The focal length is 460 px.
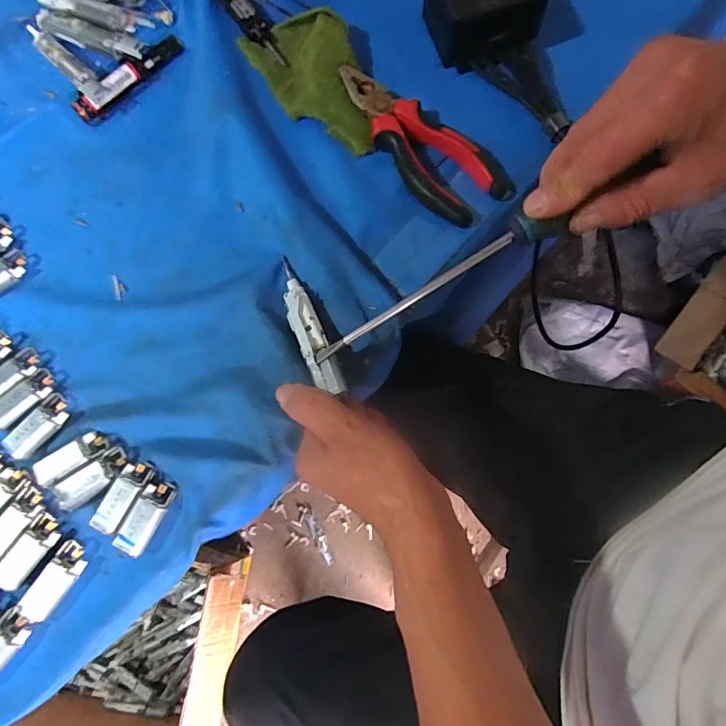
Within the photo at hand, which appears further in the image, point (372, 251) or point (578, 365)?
point (578, 365)

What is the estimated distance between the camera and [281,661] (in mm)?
427

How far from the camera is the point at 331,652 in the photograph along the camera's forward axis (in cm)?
43.1

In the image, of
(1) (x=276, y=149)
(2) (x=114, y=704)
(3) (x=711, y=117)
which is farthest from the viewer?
(2) (x=114, y=704)

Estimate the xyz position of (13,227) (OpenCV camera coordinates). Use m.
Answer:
(-0.276, -0.107, 0.367)

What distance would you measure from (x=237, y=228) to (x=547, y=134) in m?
0.243

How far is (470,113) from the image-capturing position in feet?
1.190

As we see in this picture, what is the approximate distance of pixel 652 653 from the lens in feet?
0.912

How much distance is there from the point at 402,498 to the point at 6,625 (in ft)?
0.843

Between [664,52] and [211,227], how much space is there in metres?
0.294

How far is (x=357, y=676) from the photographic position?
1.345ft

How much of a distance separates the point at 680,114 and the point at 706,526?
0.255 meters

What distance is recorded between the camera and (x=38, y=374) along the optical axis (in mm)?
327

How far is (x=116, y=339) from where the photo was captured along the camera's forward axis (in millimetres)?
339

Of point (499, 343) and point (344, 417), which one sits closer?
point (344, 417)

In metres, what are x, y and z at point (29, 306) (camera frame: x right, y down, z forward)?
(-0.249, -0.042, 0.347)

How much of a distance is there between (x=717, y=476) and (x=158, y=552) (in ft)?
1.318

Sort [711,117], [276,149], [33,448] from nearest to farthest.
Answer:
[711,117], [33,448], [276,149]

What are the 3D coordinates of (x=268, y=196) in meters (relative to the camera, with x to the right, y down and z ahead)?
(-0.071, -0.124, 0.347)

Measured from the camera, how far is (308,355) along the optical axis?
0.996 feet

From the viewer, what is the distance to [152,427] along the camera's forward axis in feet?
1.044

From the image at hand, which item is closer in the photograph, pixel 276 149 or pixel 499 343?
pixel 276 149

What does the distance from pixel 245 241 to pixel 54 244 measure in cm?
15.3
